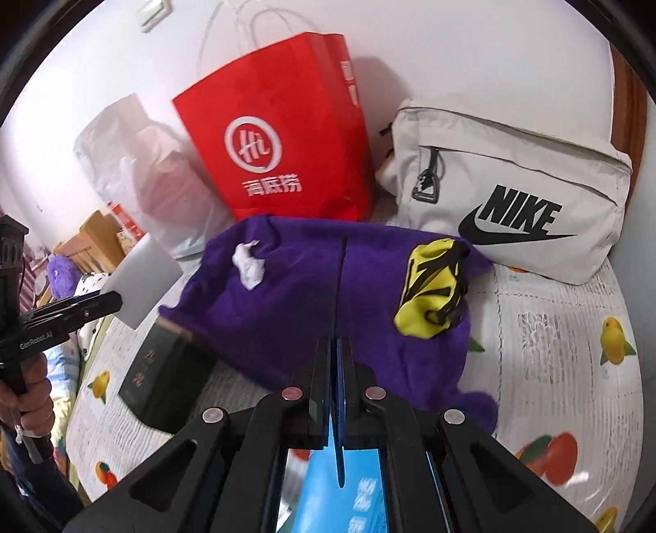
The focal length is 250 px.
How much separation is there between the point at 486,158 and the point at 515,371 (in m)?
0.21

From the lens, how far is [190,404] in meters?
0.23

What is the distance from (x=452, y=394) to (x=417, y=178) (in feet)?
0.75

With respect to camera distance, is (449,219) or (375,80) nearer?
(449,219)

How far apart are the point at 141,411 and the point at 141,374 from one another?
0.04 meters

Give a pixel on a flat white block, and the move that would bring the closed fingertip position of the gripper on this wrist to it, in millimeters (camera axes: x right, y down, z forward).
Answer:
(142, 283), offset (-171, -33, 49)

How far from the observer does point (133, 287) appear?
0.566 ft

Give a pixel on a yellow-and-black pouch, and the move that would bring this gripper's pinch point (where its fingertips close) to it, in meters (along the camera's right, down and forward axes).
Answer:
(431,295), offset (0.081, -0.023, 0.071)

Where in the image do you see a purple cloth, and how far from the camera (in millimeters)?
(287, 311), 290 millimeters

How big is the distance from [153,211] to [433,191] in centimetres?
40.4

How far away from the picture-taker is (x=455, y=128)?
0.690ft

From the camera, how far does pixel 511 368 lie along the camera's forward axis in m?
0.18

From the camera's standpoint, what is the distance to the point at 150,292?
18.5cm

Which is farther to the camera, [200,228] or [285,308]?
[200,228]

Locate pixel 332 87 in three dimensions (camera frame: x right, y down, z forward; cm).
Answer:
(0.0, -21.2, 22.0)

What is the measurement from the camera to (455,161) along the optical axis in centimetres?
22.5

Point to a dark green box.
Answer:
[167, 381]

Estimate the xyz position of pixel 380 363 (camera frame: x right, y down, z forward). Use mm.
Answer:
(44, 79, 223)

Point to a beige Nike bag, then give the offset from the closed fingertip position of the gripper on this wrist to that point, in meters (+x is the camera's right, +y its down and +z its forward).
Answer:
(509, 192), offset (0.179, -0.125, 0.072)

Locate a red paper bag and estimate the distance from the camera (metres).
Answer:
(278,135), 0.259 metres

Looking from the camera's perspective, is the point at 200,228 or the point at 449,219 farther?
the point at 200,228

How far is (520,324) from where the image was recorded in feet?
0.69

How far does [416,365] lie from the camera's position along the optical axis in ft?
0.69
